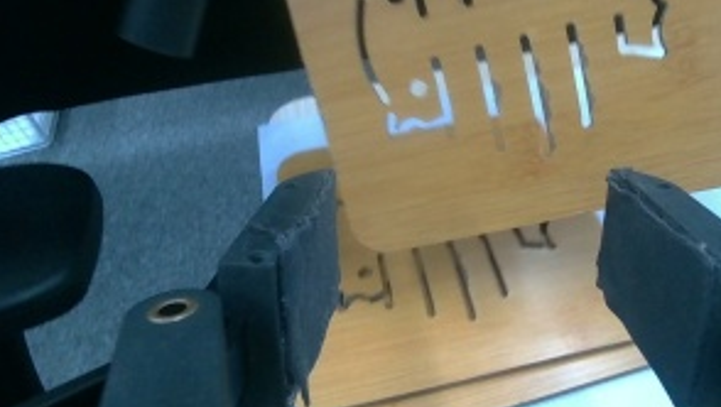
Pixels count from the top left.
Need depth of the surface at (682, 136) from the camera.
6.5 in
How far does the surface at (64, 128) lie from the point of view of this shot?
55.7 in
Work out how far the surface at (602, 344) is from the surface at (364, 131).
4.5 in
